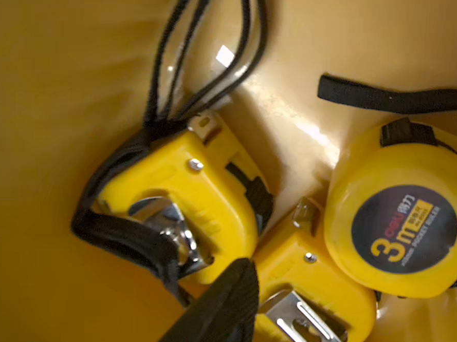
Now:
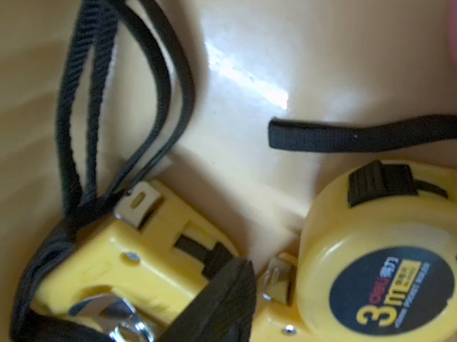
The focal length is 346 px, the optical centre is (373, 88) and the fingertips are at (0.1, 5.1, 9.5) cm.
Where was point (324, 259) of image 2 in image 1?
[352, 189]
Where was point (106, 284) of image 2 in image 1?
[165, 188]
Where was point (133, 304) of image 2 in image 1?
[183, 212]
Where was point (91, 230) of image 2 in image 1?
[164, 140]
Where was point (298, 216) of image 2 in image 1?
[328, 166]
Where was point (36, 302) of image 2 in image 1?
[98, 202]
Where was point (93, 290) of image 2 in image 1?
[153, 192]
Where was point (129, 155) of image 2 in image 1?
[198, 89]
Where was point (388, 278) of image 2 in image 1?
[404, 214]
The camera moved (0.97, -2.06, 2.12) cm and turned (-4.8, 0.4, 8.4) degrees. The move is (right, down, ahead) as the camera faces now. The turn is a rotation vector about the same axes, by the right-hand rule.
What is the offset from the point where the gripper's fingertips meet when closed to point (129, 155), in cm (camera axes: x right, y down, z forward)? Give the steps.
Same point in image 1: (198, 89)
Lens distortion: small
Corrected for the turn = (198, 89) rotated by (4.8, -0.4, -8.4) degrees = (195, 86)
Shift in y = 86 - 155 = -69 px
Pixels from centre = 86 - 88 = -2 px
Depth = (focal length * move down - pixels from centre * move ahead) / shift = (346 * (-2.06) - (-2) * 2.12) / (-69) = (-712.76 - (-4.24)) / (-69) = -708.52 / (-69) = 10.3 cm
Right of the camera = (x - centre x) * depth / focal length = (129 - 373) * 10.3 / 346 = -7.3 cm
Down from the camera = (y - centre y) * depth / focal length = (155 - 88) * 10.3 / 346 = 2.0 cm
Offset = (right, down, depth) - fingertips = (-7.3, 2.0, 10.3) - (0.1, 5.1, 9.5) = (-7.4, -3.1, 0.8) cm
Between the fingers? no
